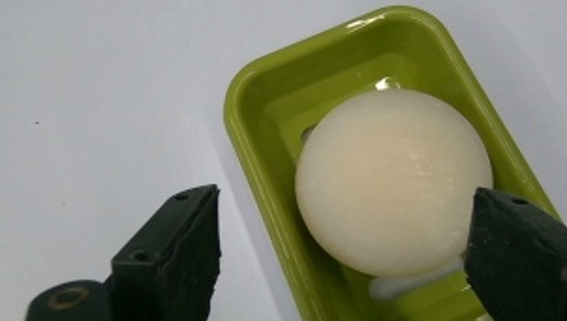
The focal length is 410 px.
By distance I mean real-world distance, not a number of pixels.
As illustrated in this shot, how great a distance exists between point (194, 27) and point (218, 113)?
0.051 m

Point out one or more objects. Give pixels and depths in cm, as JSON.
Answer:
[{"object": "green soap dish", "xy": [254, 106], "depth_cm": 17.0}]

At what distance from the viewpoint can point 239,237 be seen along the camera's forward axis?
179 millimetres

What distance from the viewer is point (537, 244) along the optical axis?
6.9 cm

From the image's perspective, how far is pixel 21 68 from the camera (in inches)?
8.71

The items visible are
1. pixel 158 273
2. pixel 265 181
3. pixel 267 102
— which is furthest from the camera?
pixel 267 102

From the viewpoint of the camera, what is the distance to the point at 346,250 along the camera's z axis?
13.5cm

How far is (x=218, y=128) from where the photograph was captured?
0.196 m

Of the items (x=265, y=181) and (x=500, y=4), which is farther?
(x=500, y=4)

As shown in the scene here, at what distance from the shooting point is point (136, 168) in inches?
7.69

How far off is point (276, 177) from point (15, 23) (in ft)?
0.587

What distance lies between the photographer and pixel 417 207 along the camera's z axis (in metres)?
0.129

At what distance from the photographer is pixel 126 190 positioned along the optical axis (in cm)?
19.2

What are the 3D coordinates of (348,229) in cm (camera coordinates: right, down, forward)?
(2.1, 2.3, 13.3)

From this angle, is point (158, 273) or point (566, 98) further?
point (566, 98)

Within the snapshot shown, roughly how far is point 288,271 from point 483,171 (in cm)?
7.3

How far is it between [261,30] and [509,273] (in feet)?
0.551

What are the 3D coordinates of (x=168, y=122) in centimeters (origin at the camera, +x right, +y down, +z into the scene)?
(-5.5, -1.8, 20.0)
